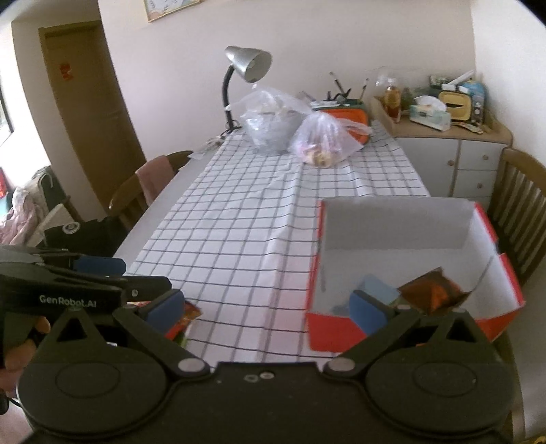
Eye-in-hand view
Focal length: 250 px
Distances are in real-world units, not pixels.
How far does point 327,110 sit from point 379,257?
48.2 cm

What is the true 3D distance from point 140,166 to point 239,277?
274.3 cm

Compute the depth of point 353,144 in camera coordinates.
63.5 cm

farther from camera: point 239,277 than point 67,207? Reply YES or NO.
NO

